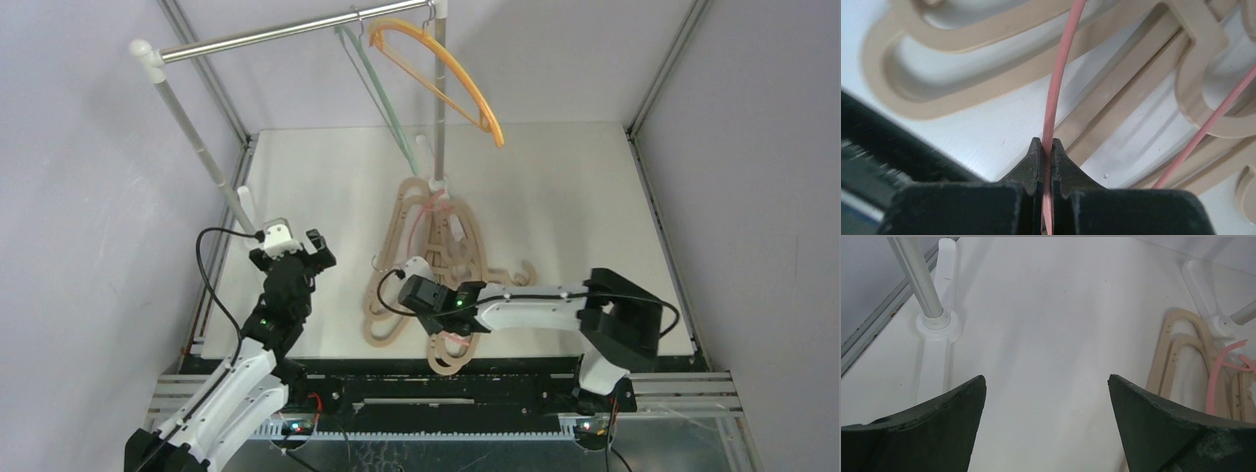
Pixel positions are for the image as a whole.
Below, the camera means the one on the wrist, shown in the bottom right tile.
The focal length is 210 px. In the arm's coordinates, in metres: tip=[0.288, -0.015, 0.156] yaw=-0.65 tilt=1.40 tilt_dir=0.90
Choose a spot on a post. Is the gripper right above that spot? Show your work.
Post: at (919, 281)
Where the gripper would land: (1030, 425)
Offset right in the image ≈ -0.136 m
Offset up in the image ≈ 0.126 m
Image right, in the arm's axes = (cos(yaw), sin(yaw)) = (cos(-0.65), sin(-0.65)) = (0.796, -0.605)
Image up, in the arm's axes = (-sin(yaw), cos(yaw)) = (0.605, 0.796)
Move = offset right × image right + offset up × image up = -0.136 × (0.796, -0.605) + 0.126 × (0.605, 0.796) = (-0.032, 0.183) m
New position = tip + move = (0.288, -0.015) + (-0.032, 0.183) = (0.256, 0.168) m
Distance to move = √((-0.032)² + 0.183²) = 0.186 m
Lined up (within 0.02 m)? 0.186 ≥ 0.02, so no
